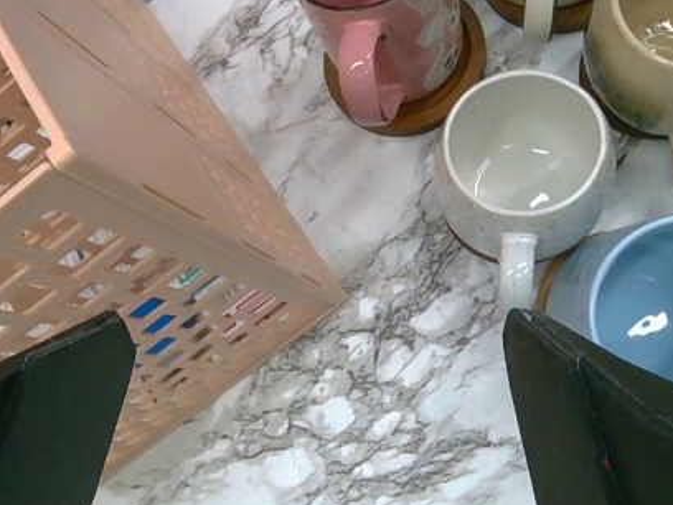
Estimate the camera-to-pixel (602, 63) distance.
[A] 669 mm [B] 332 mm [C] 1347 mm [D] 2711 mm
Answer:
B
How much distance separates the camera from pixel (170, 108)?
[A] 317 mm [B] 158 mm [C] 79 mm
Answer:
A
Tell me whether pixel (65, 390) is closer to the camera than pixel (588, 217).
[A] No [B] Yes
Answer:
B
